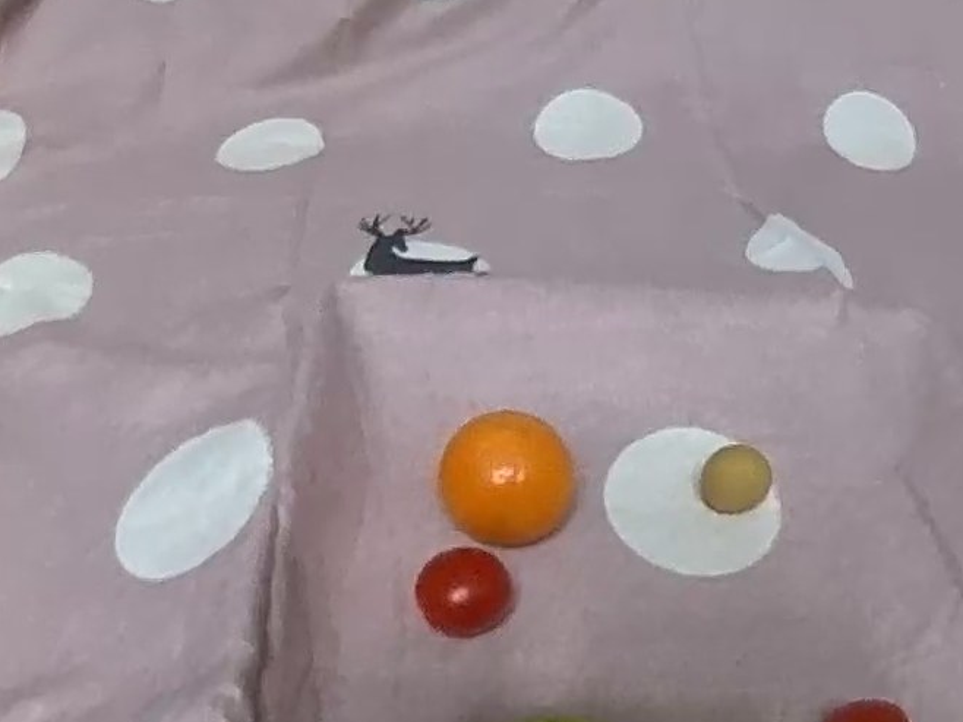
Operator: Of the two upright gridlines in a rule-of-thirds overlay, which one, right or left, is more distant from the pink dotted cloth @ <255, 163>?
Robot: right
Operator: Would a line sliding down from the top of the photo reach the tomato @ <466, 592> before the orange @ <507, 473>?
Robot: no
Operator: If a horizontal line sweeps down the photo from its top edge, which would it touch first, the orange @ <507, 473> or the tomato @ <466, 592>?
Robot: the orange
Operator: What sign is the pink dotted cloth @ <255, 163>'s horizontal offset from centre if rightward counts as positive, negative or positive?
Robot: negative
